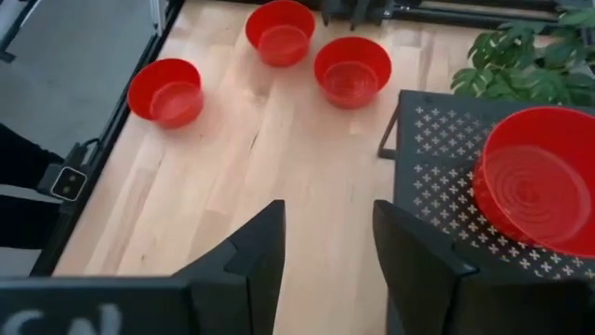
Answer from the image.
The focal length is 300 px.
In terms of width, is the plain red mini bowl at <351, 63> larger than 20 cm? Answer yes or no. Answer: No.
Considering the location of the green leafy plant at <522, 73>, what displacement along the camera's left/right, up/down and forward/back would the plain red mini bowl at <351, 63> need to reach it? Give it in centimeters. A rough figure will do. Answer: 19 cm to the right; 7 cm down; 16 cm back.
